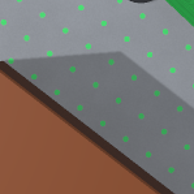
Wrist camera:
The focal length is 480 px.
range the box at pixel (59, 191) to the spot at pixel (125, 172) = 25 mm
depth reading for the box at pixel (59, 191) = 175 mm
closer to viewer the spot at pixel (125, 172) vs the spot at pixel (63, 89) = the spot at pixel (125, 172)
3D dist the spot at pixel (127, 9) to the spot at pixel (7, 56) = 59 mm
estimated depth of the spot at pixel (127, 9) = 222 mm
